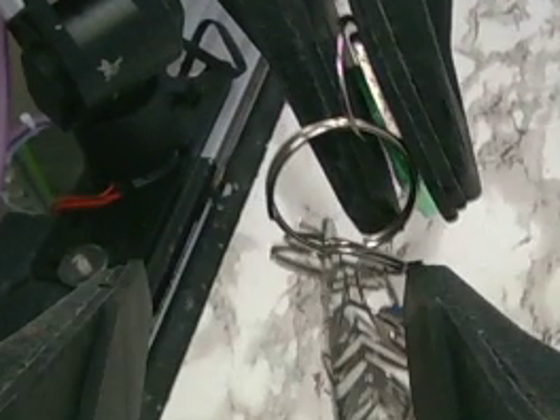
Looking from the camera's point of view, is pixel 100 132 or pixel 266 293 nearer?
pixel 266 293

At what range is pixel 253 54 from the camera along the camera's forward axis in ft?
1.99

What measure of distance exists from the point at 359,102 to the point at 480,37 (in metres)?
0.48

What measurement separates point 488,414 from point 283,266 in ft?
1.28

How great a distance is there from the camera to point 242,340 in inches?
17.53

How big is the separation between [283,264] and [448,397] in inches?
14.59

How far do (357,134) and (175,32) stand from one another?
0.36 m

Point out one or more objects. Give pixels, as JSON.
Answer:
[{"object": "split ring", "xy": [342, 181]}]

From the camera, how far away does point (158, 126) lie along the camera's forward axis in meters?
0.51

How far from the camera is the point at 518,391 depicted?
0.09m

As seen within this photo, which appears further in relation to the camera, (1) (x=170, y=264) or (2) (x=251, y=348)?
(1) (x=170, y=264)

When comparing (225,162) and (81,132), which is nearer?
(81,132)

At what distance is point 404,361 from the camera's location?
1.366ft

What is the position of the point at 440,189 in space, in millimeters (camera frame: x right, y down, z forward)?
(23, -3, 121)

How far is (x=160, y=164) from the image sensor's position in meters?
0.52

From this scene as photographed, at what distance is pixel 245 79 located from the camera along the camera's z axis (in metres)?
0.59

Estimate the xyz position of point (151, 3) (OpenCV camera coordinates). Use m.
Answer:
(-0.069, -0.112, 0.446)

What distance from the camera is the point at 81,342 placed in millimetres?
108
